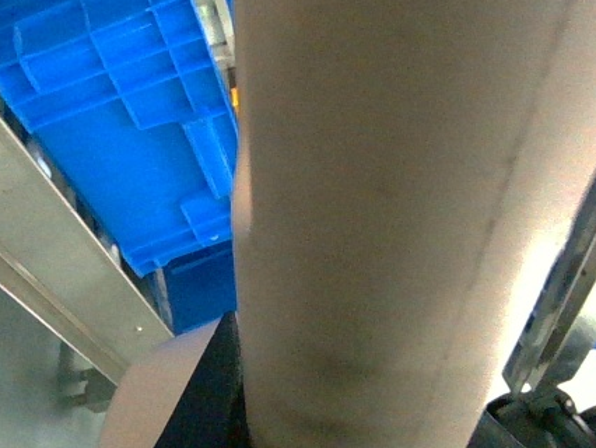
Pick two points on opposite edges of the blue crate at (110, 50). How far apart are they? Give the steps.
Actual size ≈ 14.8 cm
Endpoints: (0, 93), (196, 17)
Size in pixels = √((196 − 0)² + (93 − 17)²) = 210 px
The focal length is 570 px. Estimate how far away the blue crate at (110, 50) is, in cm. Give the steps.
Distance from the camera = focal length × actual size / size in pixels = 570 × 14.8 / 210 = 40.2 cm
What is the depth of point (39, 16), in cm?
42.5
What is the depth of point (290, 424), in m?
0.06
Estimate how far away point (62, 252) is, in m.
0.46
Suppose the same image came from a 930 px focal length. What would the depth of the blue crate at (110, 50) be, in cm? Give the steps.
Distance from the camera = focal length × actual size / size in pixels = 930 × 14.8 / 210 = 65.5 cm
